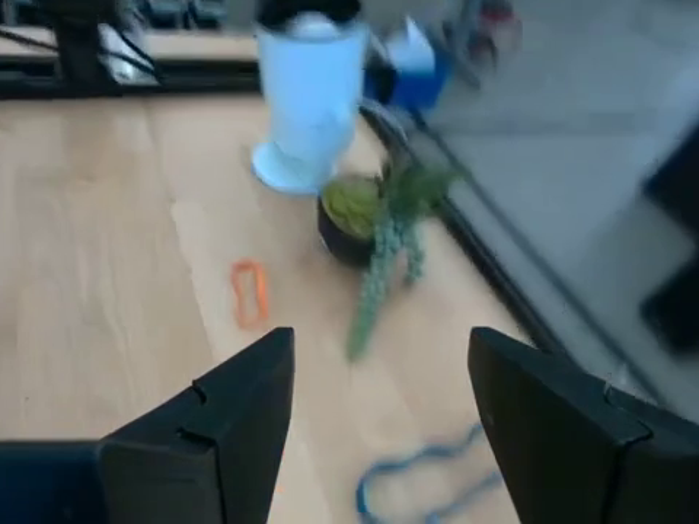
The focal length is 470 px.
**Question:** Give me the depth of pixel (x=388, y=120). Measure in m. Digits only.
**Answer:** 0.627

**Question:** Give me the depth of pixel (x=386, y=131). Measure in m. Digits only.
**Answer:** 0.644

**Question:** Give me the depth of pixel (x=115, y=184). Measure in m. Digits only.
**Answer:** 0.489

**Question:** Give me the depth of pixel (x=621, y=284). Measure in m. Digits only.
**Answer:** 1.955

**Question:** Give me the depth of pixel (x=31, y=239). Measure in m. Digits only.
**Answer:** 0.418

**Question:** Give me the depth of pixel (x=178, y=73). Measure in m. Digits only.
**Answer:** 0.632

